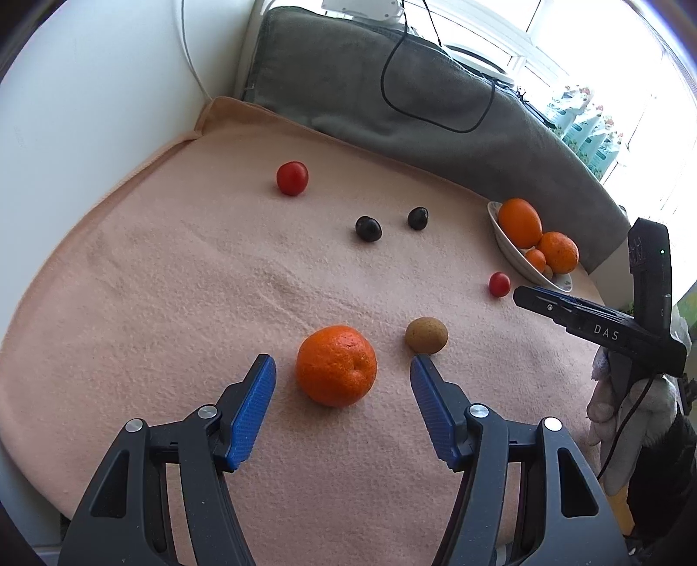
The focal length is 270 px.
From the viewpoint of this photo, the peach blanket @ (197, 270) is 15 centimeters away.
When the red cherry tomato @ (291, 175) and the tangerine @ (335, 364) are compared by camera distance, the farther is the red cherry tomato.
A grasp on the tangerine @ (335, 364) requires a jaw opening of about 4 centimeters.
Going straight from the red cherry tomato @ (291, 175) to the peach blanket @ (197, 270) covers 13 centimeters.
